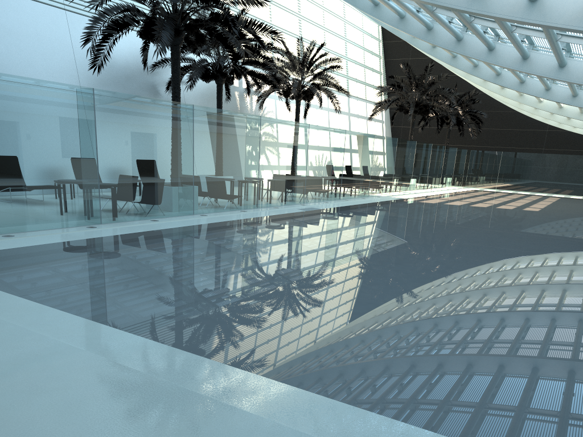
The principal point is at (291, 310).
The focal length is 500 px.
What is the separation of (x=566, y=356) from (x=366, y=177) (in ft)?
58.6

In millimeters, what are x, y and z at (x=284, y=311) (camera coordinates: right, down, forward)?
(-74, 8, 5578)

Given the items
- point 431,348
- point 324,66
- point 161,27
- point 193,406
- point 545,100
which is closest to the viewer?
point 193,406

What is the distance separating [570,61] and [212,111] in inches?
368

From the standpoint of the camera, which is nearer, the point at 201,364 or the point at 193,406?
the point at 193,406

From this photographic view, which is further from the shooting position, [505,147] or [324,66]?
[505,147]

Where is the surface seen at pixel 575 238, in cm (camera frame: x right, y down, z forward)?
(743, -189, 1299)

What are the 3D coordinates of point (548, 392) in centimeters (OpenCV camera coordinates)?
(205, 65, 395)

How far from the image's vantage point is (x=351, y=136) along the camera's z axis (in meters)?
19.5

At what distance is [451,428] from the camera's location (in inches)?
131

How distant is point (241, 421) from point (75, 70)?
17234 mm

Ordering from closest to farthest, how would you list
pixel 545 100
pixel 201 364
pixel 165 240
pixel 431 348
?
pixel 201 364 < pixel 431 348 < pixel 165 240 < pixel 545 100

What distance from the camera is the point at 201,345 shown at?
4482mm

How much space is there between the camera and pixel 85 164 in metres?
9.86

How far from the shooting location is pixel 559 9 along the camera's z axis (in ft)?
25.7

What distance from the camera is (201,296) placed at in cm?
597

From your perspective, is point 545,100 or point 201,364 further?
point 545,100

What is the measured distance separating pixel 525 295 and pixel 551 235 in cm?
768

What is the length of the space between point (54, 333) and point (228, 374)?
1775mm

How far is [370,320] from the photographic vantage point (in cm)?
546

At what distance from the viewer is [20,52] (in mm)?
14879

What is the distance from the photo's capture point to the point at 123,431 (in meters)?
2.99

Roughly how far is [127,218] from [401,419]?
9210 millimetres
